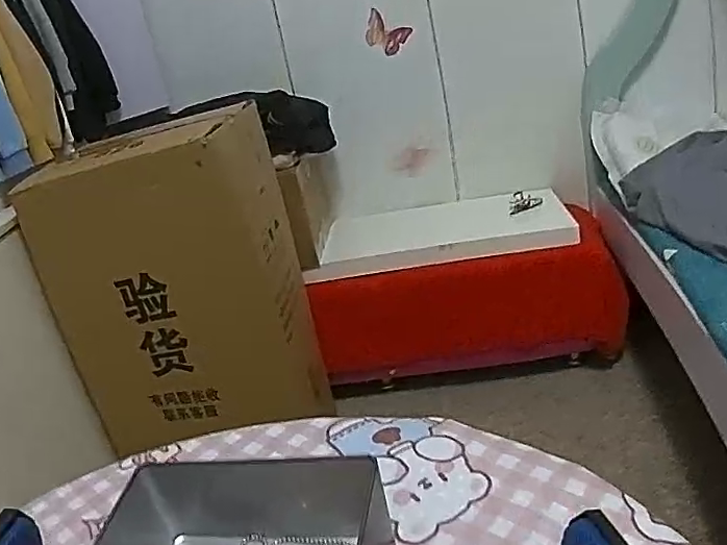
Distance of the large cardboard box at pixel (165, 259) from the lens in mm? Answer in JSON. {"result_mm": 1144}
